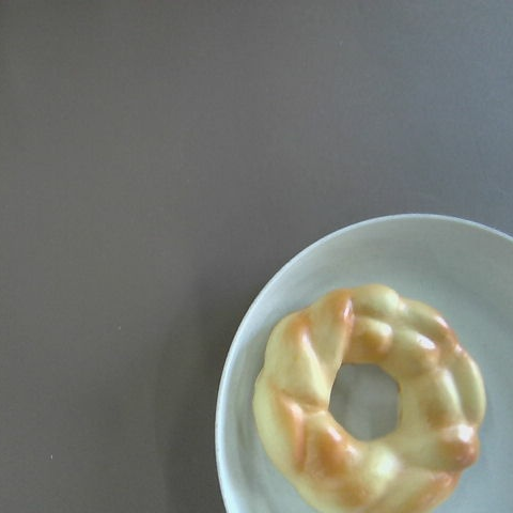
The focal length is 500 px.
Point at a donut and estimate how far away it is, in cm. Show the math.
Position in the image: (405, 470)
Endpoints: (253, 398), (484, 398)
Apparent span = 484 − 253 = 231 px
Actual span ≈ 10.8 cm
Depth = focal length × actual span / apparent span = 500 × 10.8 / 231 = 23.4 cm
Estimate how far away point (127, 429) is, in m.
0.231
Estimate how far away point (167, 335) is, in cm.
24.2
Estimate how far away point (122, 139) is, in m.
0.259
